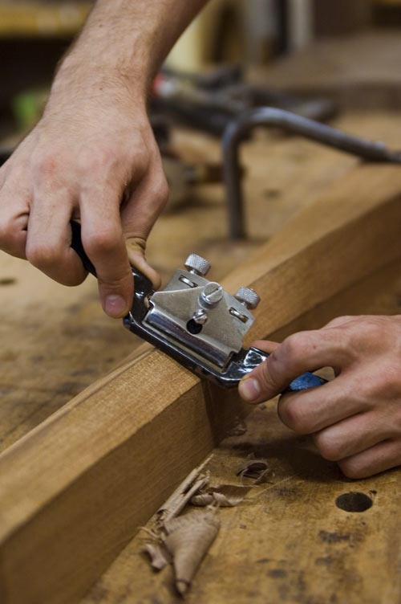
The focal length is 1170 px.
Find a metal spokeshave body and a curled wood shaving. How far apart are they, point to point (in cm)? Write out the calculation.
Metal spokeshave body: pixel (200, 325), depth: about 67.3 cm
Curled wood shaving: pixel (189, 543), depth: about 59.1 cm
Difference across the image: about 10.8 cm
Depth difference = 67.3 - 59.1 = 8.2 cm
Straight-line distance = sqrt(difference across the image^2 + depth difference^2) = sqrt(10.8^2 + 8.2^2) = 13.6 cm
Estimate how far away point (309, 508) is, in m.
0.626
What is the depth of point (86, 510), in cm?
57.8
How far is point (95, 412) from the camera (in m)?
0.621
